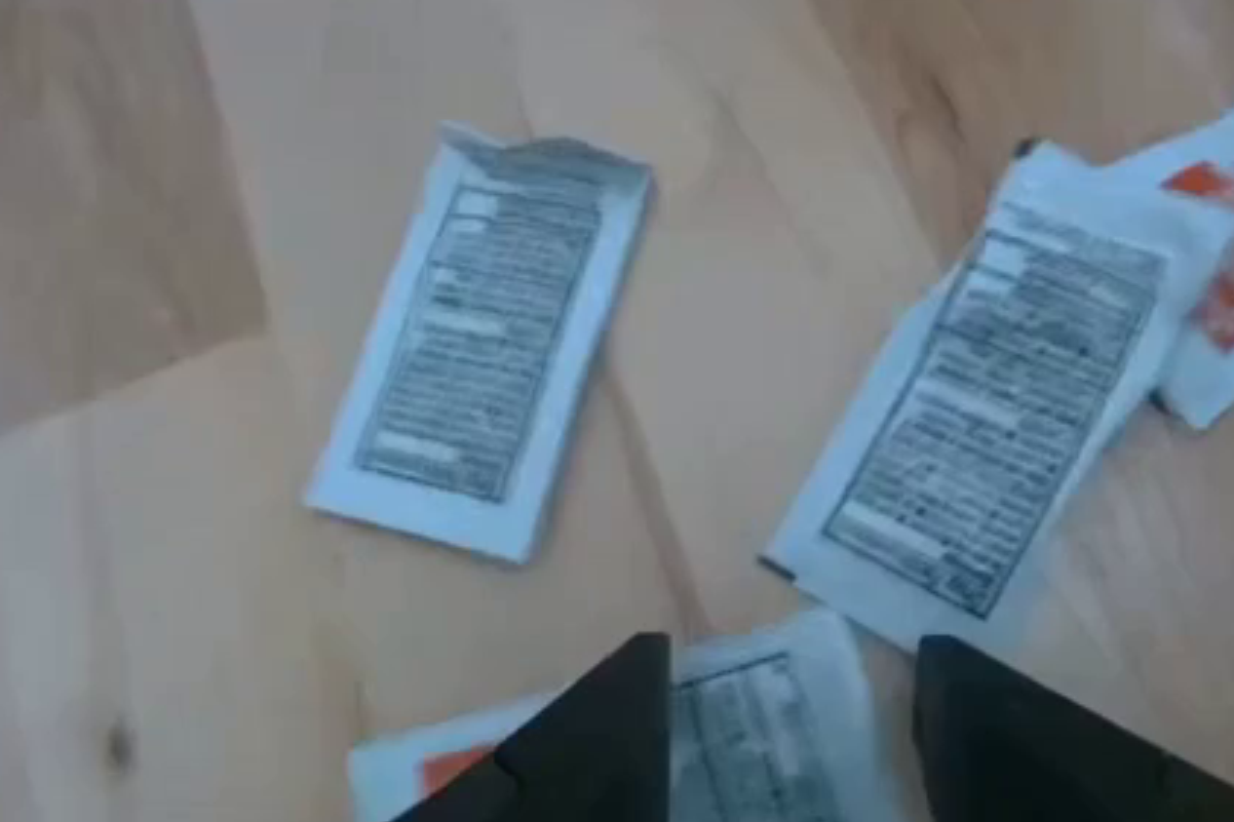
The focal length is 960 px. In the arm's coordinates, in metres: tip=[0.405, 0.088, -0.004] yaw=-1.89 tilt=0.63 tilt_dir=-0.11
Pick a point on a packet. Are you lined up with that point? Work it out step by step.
Packet: at (764, 770)
Spot straight below the gripper: (803, 673)
Error right in the image ≈ -0.005 m
Error up in the image ≈ -0.011 m
Image right, in the arm's axes = (cos(yaw), sin(yaw)) = (cos(-1.89), sin(-1.89)) = (-0.314, -0.949)
Image up, in the arm's axes = (-sin(yaw), cos(yaw)) = (0.949, -0.314)
Move = error right · image right + error up · image up = -0.005 · (-0.314, -0.949) + (-0.011) · (0.949, -0.314) = (-0.009, 0.008) m
Goal = tip + move = (0.405, 0.088) + (-0.009, 0.008) = (0.396, 0.096) m
Length of the move = √((-0.009)² + 0.008²) = 0.012 m
Lined up (within 0.02 m)? 0.012 < 0.02, so yes
